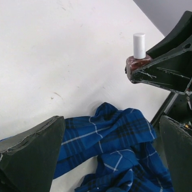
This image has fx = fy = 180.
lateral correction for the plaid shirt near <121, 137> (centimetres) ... 2.0 to the right
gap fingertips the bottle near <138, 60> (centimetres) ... 11.2
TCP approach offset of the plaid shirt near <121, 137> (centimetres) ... 10.2
